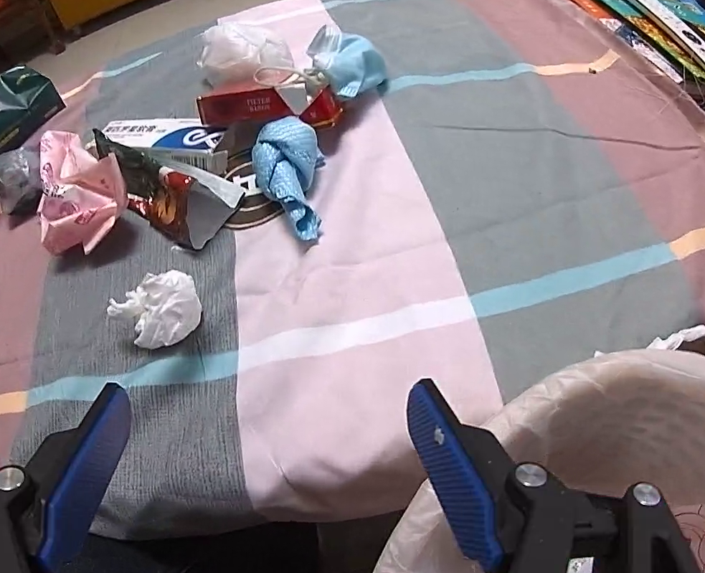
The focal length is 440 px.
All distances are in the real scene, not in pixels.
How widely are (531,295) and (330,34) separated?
0.786ft

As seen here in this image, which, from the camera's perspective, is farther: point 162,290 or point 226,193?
point 226,193

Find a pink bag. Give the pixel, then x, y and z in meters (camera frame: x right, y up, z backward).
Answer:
[79,202], at (-0.189, 0.059, -0.262)

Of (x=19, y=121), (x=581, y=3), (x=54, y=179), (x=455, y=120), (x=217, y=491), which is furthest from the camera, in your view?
(x=581, y=3)

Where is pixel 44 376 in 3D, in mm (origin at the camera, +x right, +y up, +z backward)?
(-194, -61, -228)

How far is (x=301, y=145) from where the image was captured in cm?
27.1

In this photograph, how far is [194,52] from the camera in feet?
1.38

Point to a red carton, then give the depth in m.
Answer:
[247, 105], 0.289 m

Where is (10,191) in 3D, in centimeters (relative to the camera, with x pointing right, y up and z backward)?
(-29.4, 8.3, -29.3)

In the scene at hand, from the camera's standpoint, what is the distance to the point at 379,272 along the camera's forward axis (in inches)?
9.83

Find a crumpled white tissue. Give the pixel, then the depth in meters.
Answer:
[160, 309], 0.203 meters

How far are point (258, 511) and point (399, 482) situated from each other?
0.07 metres

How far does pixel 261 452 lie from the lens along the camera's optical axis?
20.1cm

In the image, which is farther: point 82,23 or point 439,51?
point 82,23

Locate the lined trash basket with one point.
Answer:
(659,452)

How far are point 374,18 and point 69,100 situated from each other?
0.37 metres

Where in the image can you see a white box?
(164,138)

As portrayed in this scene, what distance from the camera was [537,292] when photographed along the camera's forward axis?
0.23 meters

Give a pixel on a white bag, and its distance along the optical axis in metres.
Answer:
[239, 54], 0.314 metres

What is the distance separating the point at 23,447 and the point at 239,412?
0.14 m

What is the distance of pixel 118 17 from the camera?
1774mm

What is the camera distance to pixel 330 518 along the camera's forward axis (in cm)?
21.5

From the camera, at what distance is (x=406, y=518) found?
0.17 metres
